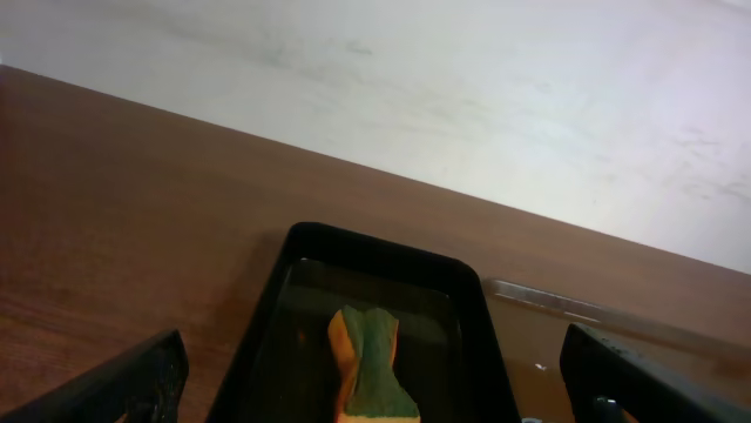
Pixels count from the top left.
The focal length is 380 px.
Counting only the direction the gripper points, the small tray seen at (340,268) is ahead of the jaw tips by 249mm.
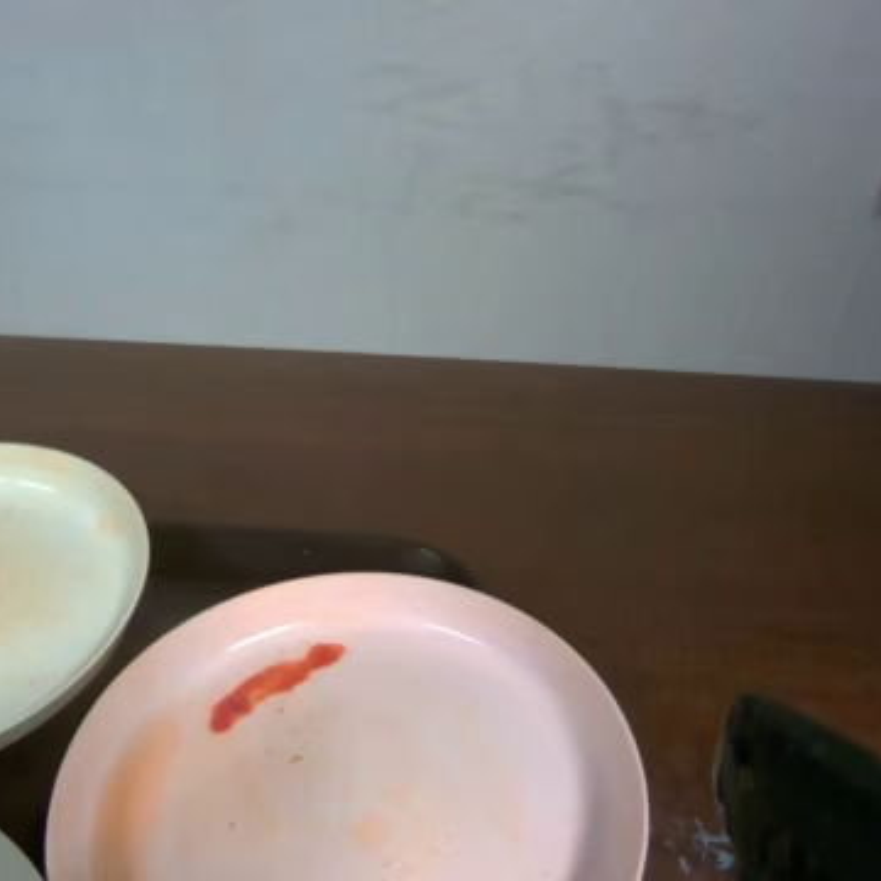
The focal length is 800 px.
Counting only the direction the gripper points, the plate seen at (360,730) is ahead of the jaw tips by 153mm.
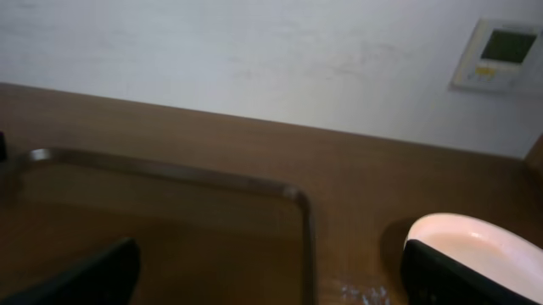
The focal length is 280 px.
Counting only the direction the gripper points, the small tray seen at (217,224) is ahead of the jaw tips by 193mm.
